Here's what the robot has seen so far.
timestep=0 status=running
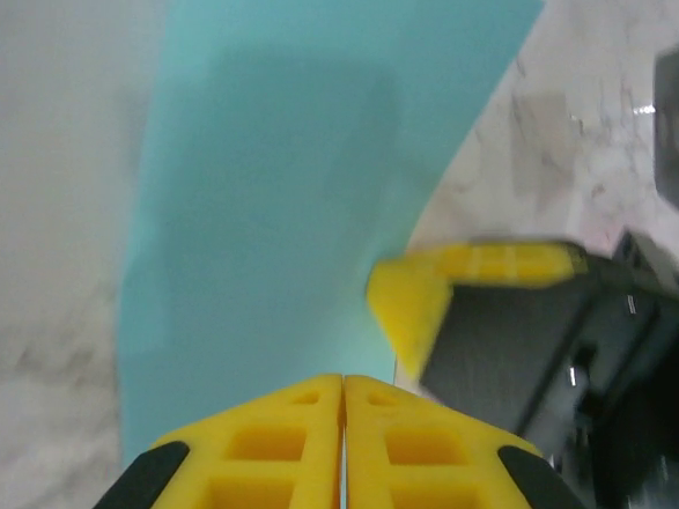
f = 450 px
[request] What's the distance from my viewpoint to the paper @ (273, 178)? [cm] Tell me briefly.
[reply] Depth: 13.2 centimeters.
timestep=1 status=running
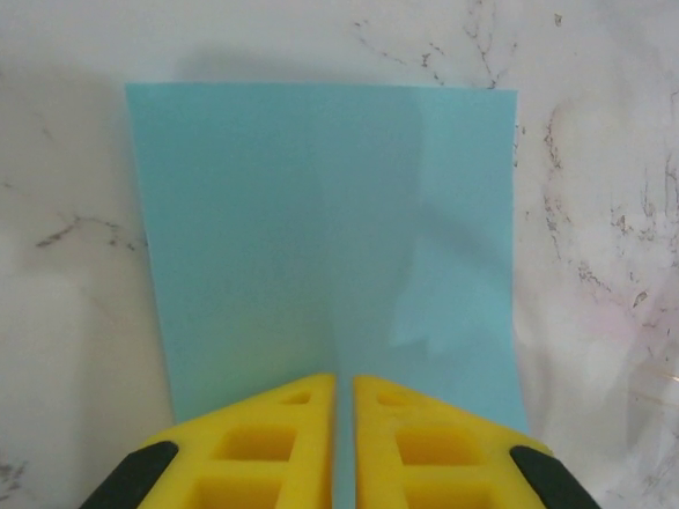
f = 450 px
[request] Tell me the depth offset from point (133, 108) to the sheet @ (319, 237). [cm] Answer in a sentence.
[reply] Depth difference is 2.2 centimeters.
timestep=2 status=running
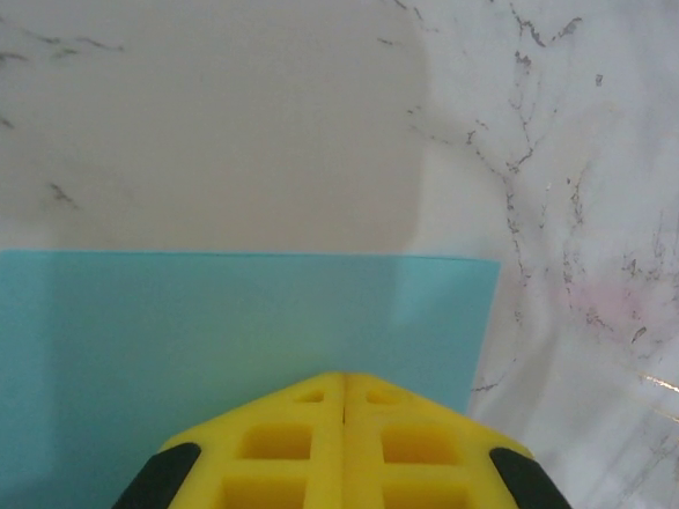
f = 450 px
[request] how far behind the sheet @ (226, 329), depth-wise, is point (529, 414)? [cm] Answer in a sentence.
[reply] Point (529, 414) is farther by 7.7 centimeters.
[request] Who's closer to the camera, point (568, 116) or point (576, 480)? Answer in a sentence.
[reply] Point (568, 116) sits closer.
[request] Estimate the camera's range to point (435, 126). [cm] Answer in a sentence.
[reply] Its depth is about 9.3 centimeters.
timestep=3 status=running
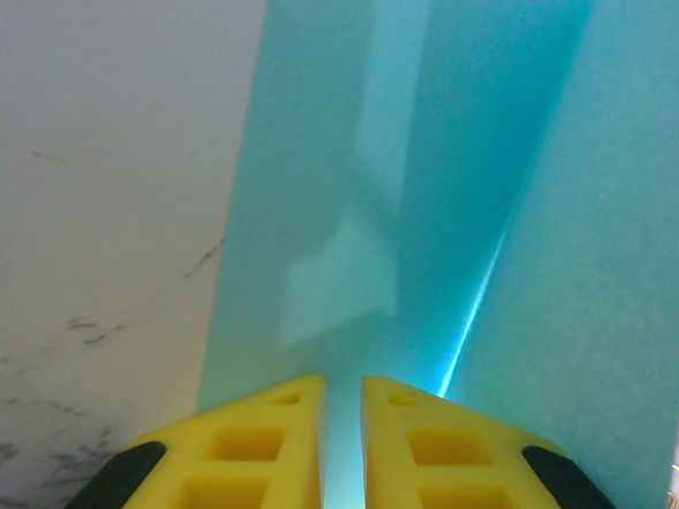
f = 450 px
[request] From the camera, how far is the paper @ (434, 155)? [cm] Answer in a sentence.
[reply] That's 9.1 centimeters.
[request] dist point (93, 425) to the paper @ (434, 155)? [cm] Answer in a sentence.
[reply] I'd say 7.4 centimeters.
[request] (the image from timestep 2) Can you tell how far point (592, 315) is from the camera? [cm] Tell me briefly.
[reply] 16.5 centimeters or so.
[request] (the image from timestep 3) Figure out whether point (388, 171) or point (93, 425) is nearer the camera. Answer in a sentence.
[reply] That's point (93, 425).
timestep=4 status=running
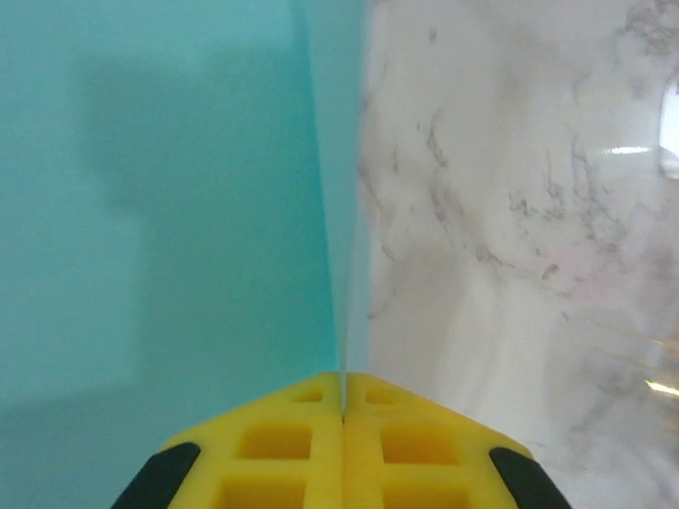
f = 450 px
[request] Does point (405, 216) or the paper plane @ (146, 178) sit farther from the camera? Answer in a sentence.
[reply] Point (405, 216) sits farther back.
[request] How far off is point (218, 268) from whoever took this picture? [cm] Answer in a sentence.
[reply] I'd say 11.3 centimeters.
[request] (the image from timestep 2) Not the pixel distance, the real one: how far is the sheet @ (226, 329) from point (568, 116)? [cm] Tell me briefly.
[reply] Roughly 10.7 centimeters in a straight line.
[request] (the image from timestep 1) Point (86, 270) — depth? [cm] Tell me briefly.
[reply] Roughly 6.4 centimeters from the viewpoint.
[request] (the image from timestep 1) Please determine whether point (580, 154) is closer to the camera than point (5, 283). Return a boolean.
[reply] false
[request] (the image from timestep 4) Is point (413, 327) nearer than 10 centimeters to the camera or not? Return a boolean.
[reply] false
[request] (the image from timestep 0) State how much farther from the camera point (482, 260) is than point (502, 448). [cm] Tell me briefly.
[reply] Just about 8.9 centimeters.
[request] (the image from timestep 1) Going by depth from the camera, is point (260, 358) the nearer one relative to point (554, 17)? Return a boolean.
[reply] true
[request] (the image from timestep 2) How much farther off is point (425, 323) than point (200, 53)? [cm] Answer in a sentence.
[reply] It's 4.4 centimeters farther away.
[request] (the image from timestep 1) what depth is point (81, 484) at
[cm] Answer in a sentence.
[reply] The camera is 6.7 centimeters from point (81, 484).
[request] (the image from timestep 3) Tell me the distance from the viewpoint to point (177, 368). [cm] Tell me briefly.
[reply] 6.4 centimeters, roughly.
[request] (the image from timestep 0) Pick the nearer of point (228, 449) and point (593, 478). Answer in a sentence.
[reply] Point (228, 449) is the nearer one.
